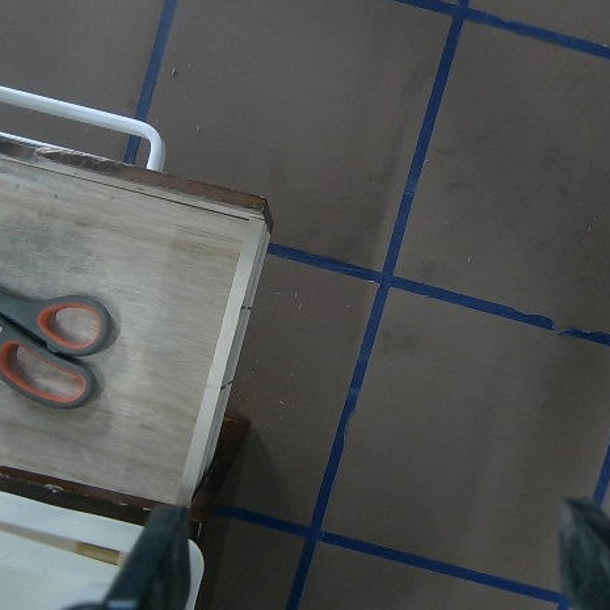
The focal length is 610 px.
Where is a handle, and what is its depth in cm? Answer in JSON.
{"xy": [54, 381], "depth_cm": 41.6}
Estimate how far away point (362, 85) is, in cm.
52.6
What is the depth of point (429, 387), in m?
0.541
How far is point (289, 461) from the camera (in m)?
0.546
